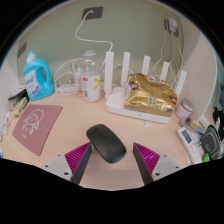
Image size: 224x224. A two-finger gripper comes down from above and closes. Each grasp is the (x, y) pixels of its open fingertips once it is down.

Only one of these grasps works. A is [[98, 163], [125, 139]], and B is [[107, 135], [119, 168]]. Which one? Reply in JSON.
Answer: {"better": "A", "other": "finger_hits_object"}

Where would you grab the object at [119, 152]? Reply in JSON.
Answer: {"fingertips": [[91, 151], [118, 134]]}

